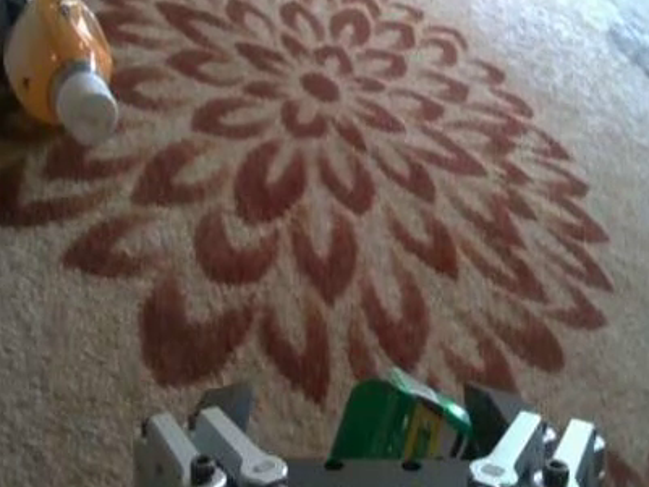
What's the distance from my viewpoint to the spot at <251, 361>?
a: 14.0 centimetres b: 58.4 centimetres c: 28.6 centimetres
c

between the spot at <575, 295> and the crinkled green foil wrapper at <403, 419> which is further from camera
a: the crinkled green foil wrapper at <403, 419> b: the spot at <575, 295>
b

i need the depth for the spot at <580, 371>
a: 60.2 centimetres b: 35.4 centimetres c: 20.9 centimetres d: 102.3 centimetres
b

Not the pixel distance, the real one: how far is the spot at <580, 371> from the crinkled green foil wrapper at <403, 419>?
a: 19.2 centimetres b: 41.1 centimetres
a

Which is further into the scene, the spot at <447, 86> or the spot at <96, 154>?
a: the spot at <96, 154> b: the spot at <447, 86>
b

